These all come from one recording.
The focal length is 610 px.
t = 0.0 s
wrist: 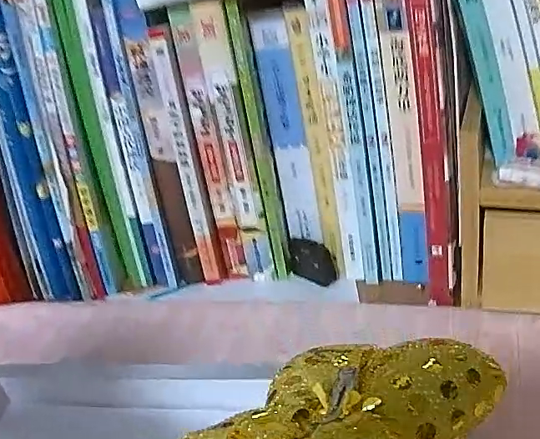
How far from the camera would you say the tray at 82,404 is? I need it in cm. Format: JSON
{"result_cm": 37.0}
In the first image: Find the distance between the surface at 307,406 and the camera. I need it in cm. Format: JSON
{"result_cm": 13.6}
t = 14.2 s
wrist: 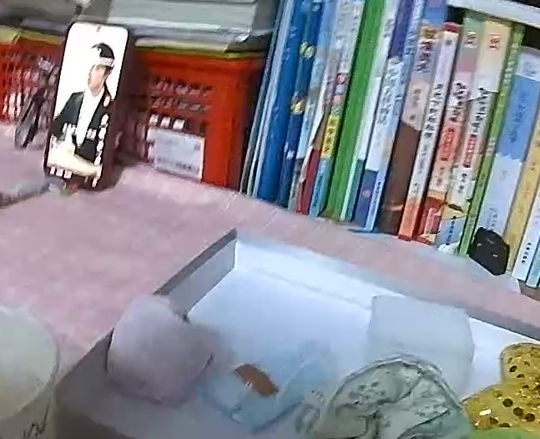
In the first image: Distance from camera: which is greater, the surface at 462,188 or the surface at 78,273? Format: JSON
{"result": "surface at 78,273"}
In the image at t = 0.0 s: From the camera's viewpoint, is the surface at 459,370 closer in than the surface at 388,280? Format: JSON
{"result": true}
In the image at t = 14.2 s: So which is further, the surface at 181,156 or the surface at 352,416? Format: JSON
{"result": "surface at 181,156"}
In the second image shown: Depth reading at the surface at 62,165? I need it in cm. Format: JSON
{"result_cm": 59.9}
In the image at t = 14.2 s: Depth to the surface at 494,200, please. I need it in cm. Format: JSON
{"result_cm": 55.5}
